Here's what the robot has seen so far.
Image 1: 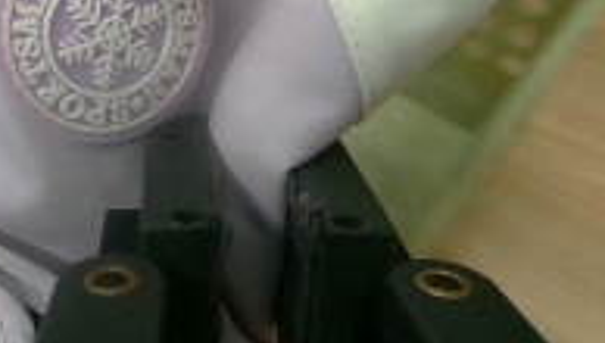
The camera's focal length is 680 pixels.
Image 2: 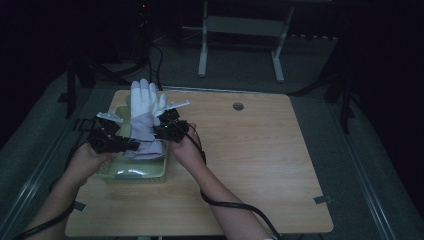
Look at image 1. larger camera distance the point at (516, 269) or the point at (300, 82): The point at (516, 269)
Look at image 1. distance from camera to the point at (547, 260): 261 mm
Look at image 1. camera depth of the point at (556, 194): 274 mm
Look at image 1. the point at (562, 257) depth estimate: 261 mm
